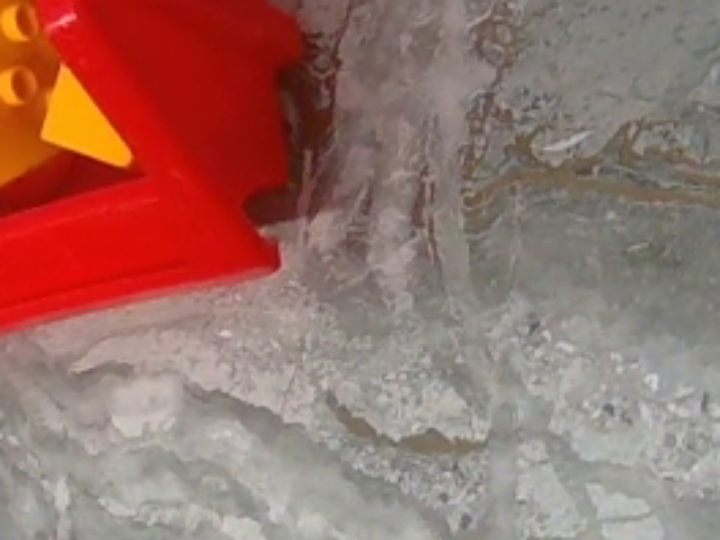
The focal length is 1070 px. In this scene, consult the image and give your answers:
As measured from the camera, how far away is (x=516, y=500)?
21.4 centimetres

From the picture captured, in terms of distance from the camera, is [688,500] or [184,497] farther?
[184,497]

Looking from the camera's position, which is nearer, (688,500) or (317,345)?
(688,500)

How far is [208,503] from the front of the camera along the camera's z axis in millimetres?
255

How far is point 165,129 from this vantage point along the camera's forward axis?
198mm

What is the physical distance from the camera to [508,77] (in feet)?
0.73

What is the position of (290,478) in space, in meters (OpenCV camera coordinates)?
(-0.016, 0.048, 0.244)

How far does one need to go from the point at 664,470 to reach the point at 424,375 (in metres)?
0.05

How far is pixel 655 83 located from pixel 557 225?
0.03 m

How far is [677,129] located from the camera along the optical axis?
20.4cm

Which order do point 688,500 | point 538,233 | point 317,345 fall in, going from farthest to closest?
1. point 317,345
2. point 538,233
3. point 688,500

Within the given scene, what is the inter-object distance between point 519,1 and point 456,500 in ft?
0.35

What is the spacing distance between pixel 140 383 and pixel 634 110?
0.455 feet

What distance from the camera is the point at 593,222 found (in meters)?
0.21

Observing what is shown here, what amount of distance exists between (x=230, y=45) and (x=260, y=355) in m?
0.07

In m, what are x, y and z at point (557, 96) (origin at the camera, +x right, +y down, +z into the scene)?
(0.040, -0.035, 0.218)

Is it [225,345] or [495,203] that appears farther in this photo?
[225,345]

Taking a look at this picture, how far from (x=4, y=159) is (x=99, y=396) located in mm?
65

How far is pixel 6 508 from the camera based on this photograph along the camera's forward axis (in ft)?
0.96

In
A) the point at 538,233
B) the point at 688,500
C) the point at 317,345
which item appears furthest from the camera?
the point at 317,345

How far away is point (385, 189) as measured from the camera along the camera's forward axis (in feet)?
0.78

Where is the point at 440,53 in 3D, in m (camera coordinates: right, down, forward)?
(0.018, -0.047, 0.233)

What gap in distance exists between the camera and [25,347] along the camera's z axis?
0.961ft
